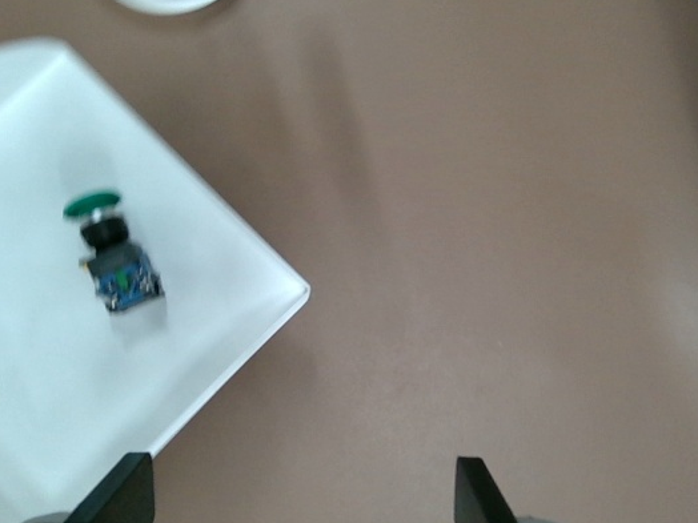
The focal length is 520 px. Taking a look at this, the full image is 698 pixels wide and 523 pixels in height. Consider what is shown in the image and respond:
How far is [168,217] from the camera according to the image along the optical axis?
37.2cm

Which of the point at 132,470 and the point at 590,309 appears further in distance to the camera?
the point at 590,309

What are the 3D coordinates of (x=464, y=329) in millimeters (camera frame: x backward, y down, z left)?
(-445, 59, -99)

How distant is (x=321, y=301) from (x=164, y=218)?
14.5cm

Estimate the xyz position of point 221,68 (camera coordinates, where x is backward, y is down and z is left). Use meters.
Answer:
(-0.459, -0.170, 0.112)

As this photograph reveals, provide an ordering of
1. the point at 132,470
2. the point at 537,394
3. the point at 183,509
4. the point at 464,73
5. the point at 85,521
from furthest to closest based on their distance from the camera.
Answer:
the point at 464,73
the point at 537,394
the point at 183,509
the point at 132,470
the point at 85,521

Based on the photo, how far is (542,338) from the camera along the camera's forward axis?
1.470 feet

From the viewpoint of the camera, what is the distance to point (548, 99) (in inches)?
18.65

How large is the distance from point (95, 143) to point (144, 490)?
1.004ft

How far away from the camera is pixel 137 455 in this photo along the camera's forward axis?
0.140 m

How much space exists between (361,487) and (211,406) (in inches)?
5.64

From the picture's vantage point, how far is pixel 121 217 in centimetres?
34.8

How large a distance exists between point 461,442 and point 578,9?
1.341 feet

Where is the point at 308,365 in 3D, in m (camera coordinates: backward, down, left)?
(-0.433, 0.088, 0.034)

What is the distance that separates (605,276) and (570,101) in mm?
162

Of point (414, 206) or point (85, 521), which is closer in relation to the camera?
point (85, 521)

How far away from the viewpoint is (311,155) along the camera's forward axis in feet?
1.490

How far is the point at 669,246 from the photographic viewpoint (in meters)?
0.465

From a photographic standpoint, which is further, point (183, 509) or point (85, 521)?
point (183, 509)

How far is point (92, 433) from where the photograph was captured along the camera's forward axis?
1.131 ft

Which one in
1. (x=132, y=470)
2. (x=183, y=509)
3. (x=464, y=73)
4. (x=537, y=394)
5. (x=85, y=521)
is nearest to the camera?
(x=85, y=521)

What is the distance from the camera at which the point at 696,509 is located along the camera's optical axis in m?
0.439

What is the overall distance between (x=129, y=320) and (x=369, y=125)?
257mm
